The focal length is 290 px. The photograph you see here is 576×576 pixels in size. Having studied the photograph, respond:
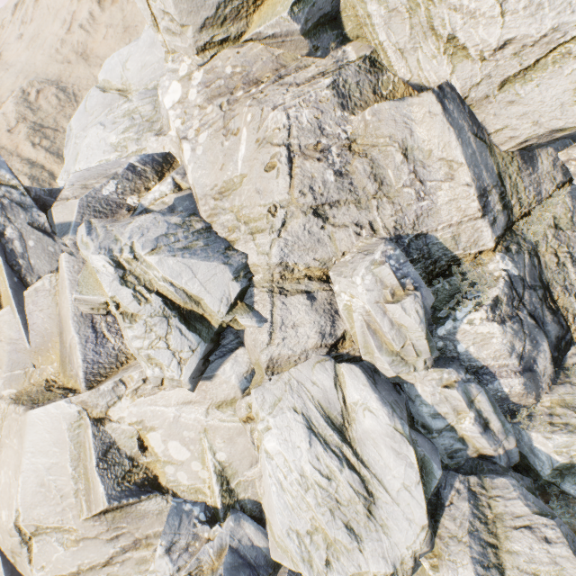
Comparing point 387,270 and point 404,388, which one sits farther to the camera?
point 404,388

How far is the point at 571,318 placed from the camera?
33.8 feet

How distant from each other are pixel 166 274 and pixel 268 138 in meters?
5.62

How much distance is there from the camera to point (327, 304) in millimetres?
9484

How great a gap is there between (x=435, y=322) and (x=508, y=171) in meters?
5.80

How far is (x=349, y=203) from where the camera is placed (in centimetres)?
952

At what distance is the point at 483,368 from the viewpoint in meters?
9.41

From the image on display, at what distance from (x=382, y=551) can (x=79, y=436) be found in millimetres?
10114

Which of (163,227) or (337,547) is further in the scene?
(163,227)

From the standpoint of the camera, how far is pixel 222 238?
10.1 m

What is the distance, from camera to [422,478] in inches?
320

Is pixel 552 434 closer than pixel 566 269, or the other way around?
pixel 552 434

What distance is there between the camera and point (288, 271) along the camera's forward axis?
9.59 m

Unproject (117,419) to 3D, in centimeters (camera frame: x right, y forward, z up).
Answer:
(-586, 990, -453)

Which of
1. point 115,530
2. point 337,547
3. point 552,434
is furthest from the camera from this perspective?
point 115,530

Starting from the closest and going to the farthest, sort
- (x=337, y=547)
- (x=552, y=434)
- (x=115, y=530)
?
(x=337, y=547), (x=552, y=434), (x=115, y=530)

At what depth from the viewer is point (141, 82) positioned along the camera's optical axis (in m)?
16.2

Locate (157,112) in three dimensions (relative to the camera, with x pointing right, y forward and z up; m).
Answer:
(-6.71, 14.76, 9.02)

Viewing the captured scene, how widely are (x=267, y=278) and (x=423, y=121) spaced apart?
698 centimetres

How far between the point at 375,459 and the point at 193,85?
1422cm

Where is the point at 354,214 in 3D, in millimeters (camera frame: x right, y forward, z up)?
(2178, 9484, 2416)

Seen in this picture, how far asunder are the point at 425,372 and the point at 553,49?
380 inches

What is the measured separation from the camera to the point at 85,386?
1001cm
